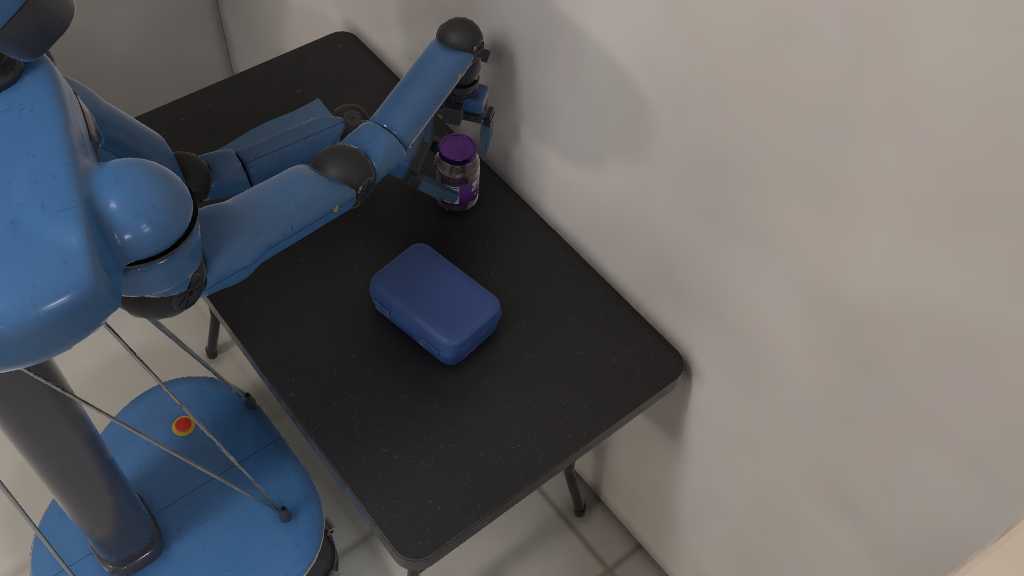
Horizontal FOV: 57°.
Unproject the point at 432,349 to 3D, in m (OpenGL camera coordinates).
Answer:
(-0.133, -0.103, -1.588)

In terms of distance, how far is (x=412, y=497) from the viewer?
147.8cm

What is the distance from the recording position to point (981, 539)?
4.224 feet

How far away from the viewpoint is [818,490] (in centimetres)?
153.9

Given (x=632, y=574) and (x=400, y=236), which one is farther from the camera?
(x=632, y=574)

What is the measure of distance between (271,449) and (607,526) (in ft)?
2.632

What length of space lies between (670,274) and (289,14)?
4.326ft

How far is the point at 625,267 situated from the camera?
168.1 centimetres

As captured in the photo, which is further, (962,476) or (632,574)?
(632,574)

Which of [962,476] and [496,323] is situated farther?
[496,323]

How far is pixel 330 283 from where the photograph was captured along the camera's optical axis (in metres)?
1.708

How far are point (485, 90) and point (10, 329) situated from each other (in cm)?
92.9

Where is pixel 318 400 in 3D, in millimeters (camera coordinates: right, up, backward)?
(-318, -185, -1568)

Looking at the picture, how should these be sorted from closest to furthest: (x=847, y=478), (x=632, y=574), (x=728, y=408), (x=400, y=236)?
(x=847, y=478) < (x=728, y=408) < (x=400, y=236) < (x=632, y=574)

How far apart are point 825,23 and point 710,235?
42.7cm

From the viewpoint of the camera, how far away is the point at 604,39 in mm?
1414

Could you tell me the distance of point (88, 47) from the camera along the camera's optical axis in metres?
2.611

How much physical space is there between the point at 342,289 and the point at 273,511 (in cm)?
54.3

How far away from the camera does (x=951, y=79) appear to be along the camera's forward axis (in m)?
0.985

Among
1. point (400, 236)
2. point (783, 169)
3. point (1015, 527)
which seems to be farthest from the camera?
point (400, 236)

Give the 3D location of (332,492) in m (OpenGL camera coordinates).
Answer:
(-0.426, -0.485, -2.259)

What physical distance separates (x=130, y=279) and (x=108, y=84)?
1952mm

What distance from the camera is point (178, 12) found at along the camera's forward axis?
8.921ft
